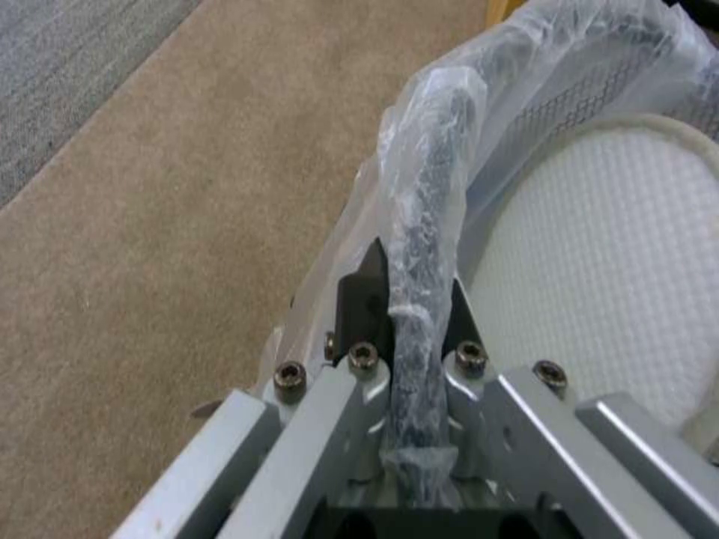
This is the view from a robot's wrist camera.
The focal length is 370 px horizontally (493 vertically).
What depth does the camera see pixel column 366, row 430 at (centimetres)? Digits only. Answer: 9.0
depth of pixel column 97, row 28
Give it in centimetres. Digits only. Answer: 60.2
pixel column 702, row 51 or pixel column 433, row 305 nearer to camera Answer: pixel column 433, row 305
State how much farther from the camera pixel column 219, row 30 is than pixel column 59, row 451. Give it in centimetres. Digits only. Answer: 32.2
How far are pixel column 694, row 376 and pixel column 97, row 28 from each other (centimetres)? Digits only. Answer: 80.0
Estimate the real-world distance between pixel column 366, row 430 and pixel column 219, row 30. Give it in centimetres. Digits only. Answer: 70.6
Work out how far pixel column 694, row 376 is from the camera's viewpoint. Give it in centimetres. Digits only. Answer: 12.0
